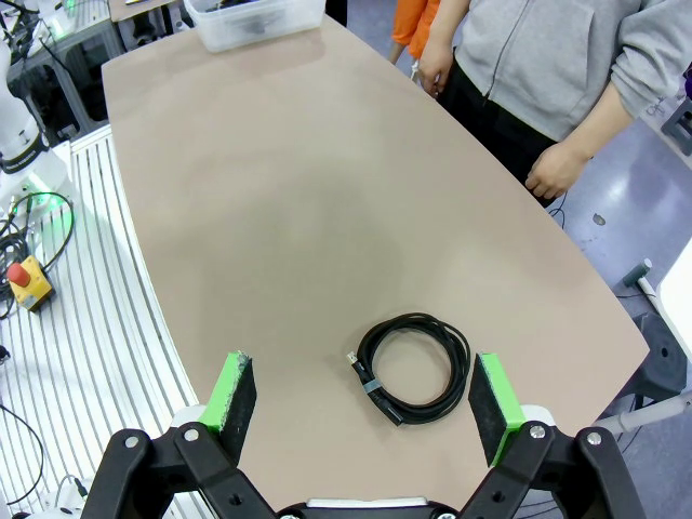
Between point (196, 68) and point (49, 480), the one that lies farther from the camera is point (196, 68).
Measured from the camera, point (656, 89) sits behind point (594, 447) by 0.356 m.
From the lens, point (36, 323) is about 0.593 m away.
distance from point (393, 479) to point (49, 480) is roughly 0.584 m
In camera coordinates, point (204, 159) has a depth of 0.603 m.
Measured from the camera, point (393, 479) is 0.398 m away.
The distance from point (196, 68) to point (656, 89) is 0.907 m.
